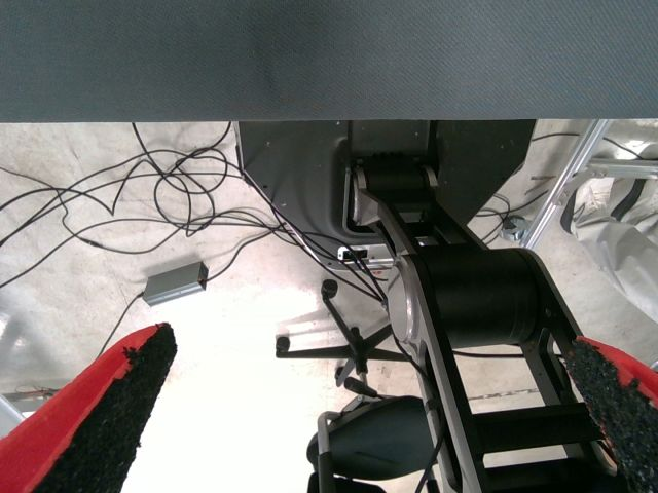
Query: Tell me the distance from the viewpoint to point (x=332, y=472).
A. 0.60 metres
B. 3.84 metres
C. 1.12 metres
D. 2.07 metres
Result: C
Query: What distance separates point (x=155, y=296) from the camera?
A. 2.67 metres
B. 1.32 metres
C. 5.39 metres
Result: B
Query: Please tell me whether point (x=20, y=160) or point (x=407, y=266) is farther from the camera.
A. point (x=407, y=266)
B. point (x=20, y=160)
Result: B
